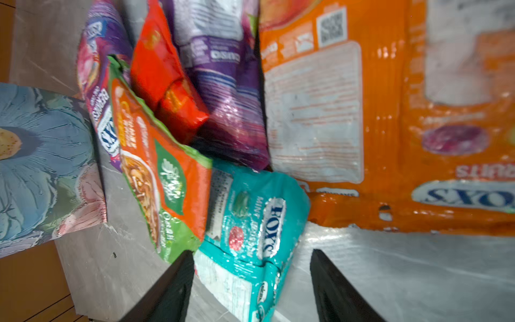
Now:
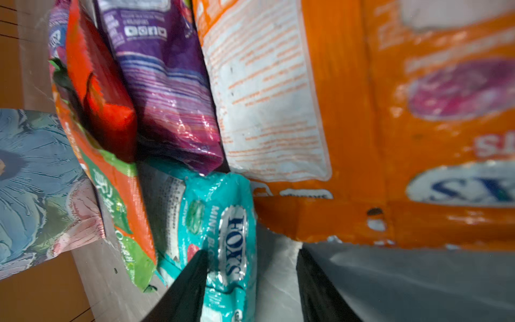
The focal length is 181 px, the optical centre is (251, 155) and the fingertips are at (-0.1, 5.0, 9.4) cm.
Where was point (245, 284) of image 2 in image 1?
[275, 260]
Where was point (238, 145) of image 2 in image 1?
[289, 151]
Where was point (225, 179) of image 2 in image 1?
[271, 176]
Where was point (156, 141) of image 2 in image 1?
[205, 139]
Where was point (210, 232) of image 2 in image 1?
[254, 217]
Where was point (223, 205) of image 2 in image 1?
[267, 196]
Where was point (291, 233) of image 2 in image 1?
[320, 220]
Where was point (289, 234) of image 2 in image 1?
[317, 221]
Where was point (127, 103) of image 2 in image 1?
[204, 109]
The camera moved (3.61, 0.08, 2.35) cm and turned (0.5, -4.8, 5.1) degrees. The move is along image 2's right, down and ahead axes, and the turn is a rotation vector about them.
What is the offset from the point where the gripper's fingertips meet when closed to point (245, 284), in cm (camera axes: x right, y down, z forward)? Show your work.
In image 1: (275, 260)
Lens distortion: small
Without the rotation = (275, 260) rotated by (-0.5, 4.8, -5.1) degrees = (300, 261)
Disparity in x = 300 - 245 = 55 px
Pixels from centre = 300 - 251 = 49 px
Depth = (focal length · move right - pixels from centre · move ahead) / disparity = (181 · 3.61 - 49 · 2.35) / 55 = (653.41 - 115.15) / 55 = 538.26 / 55 = 9.8 cm
Right of the camera ≈ -0.3 cm
Down from the camera ≈ 6.5 cm
Offset = (right, down, depth) - fingertips = (-0.3, 6.5, 9.8) - (-0.1, 5.0, 9.4) = (-0.2, 1.5, 0.4) cm
Between the fingers? maybe
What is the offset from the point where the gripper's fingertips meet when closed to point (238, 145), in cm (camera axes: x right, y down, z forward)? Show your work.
In image 1: (289, 151)
Lens distortion: small
Without the rotation = (289, 151) rotated by (-0.5, 4.8, -5.1) degrees = (305, 148)
Disparity in x = 305 - 238 = 67 px
Pixels from centre = 305 - 251 = 54 px
Depth = (focal length · move right - pixels from centre · move ahead) / disparity = (181 · 3.61 - 54 · 2.35) / 67 = (653.41 - 126.9) / 67 = 526.51 / 67 = 7.9 cm
Right of the camera = (x - centre x) · depth / focal length = (238 - 251) · 7.9 / 181 = -0.6 cm
Down from the camera = (y - centre y) · depth / focal length = (145 - 155) · 7.9 / 181 = -0.4 cm
Offset = (right, down, depth) - fingertips = (-0.6, -0.4, 7.9) - (-0.1, 5.0, 9.4) = (-0.5, -5.4, -1.5) cm
Between the fingers? no
